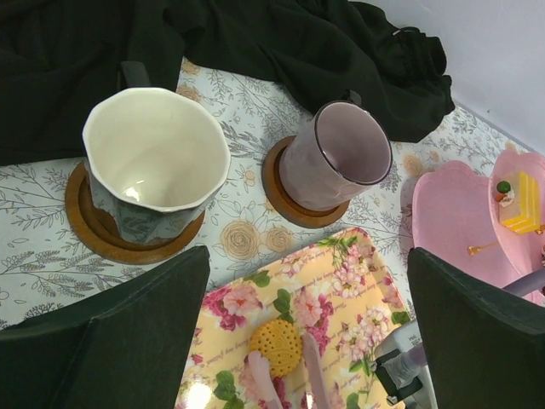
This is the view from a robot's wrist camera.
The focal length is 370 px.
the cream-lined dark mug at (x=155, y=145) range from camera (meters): 0.28
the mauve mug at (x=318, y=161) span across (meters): 0.08
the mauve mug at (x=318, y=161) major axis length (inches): 5
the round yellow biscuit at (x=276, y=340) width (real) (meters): 0.05
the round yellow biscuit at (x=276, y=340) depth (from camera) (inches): 13
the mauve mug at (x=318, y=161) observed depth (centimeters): 32
